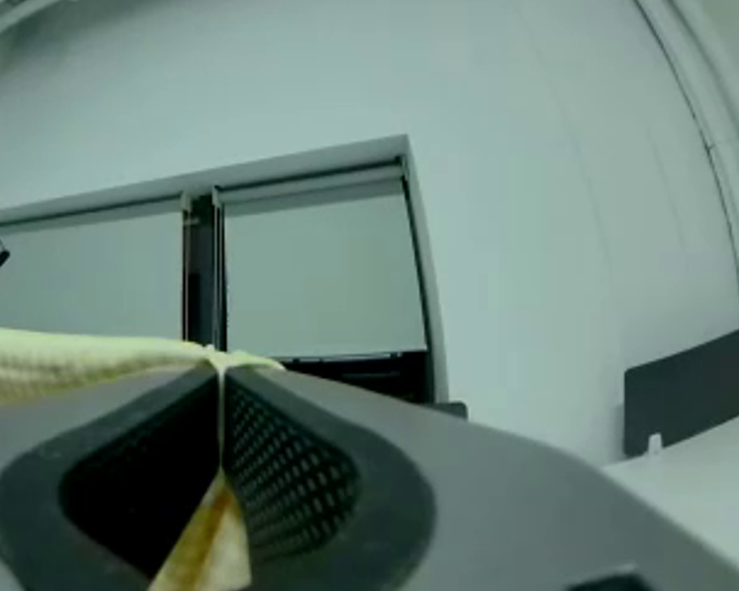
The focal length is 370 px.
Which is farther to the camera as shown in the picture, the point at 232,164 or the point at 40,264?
the point at 40,264

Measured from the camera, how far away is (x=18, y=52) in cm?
115.9

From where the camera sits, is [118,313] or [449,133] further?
[118,313]

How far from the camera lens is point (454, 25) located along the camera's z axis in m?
1.115

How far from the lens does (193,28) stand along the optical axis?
1.137m

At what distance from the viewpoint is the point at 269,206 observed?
1.286 meters

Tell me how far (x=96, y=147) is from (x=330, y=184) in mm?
984

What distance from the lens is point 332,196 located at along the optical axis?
1.287m

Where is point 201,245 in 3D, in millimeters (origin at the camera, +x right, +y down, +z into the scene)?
(-626, -170, 1298)

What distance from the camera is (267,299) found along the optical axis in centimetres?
127.9

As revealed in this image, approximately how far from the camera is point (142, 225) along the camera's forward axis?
4.071ft

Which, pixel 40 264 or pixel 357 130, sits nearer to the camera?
pixel 357 130

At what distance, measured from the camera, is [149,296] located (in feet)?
4.047

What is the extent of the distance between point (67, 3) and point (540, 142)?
2.487m

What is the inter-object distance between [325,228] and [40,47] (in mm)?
1937

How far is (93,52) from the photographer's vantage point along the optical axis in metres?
1.143

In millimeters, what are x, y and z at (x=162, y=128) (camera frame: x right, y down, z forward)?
(-751, -606, 1121)

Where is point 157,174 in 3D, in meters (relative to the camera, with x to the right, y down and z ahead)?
(-0.743, -0.410, 1.115)

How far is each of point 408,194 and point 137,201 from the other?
3.465ft

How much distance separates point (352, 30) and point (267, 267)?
917mm

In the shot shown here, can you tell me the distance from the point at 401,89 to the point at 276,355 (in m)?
0.977
